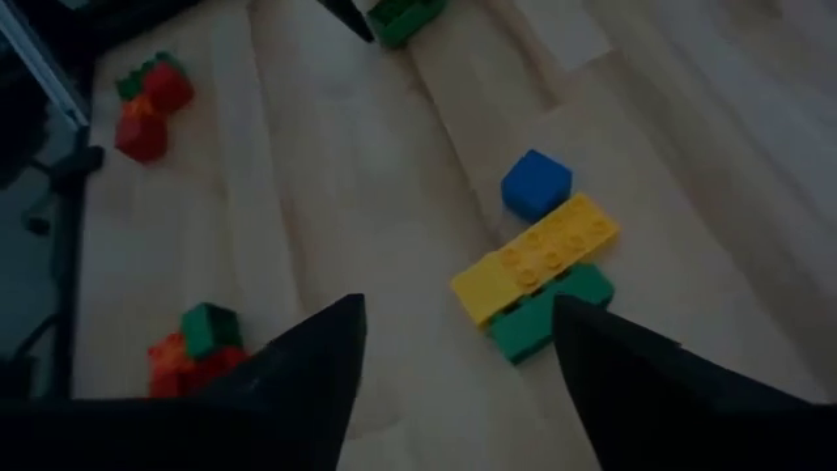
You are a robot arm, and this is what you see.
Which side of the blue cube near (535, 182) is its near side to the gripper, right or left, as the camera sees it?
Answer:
Left.
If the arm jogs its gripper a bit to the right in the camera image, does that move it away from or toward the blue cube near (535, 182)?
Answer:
Toward.
